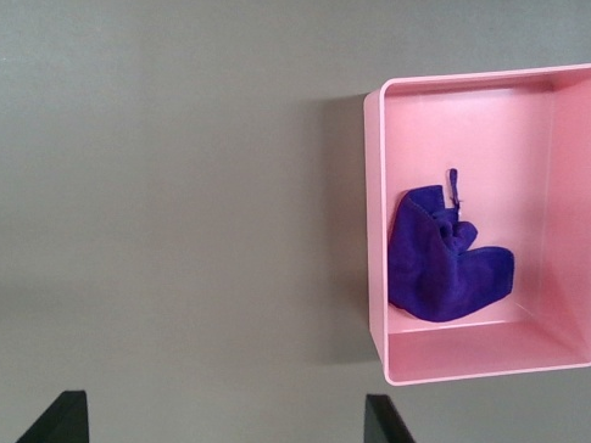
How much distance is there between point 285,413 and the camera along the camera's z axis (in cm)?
63.1

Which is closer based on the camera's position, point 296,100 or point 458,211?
point 296,100

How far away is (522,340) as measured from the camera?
595mm

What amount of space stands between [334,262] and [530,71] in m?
0.290

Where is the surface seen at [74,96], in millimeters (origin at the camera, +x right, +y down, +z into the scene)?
(-245, -139, 510)

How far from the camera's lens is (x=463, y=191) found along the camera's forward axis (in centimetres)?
58.6

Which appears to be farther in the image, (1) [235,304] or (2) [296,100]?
(1) [235,304]

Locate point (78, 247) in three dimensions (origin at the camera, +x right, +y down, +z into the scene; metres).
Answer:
(-0.261, 0.032, 0.549)

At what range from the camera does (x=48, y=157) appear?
20.51 inches

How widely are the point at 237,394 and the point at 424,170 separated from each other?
0.374 meters

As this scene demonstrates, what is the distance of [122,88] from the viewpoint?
514 mm

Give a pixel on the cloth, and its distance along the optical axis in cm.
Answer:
[436,269], 56.4 cm

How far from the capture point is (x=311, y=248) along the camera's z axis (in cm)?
58.3

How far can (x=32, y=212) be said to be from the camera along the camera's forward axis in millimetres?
533

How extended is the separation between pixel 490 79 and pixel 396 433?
463 mm

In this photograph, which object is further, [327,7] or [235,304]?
[235,304]

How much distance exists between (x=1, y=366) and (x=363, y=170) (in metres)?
0.520

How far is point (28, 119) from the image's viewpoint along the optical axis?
20.07 inches
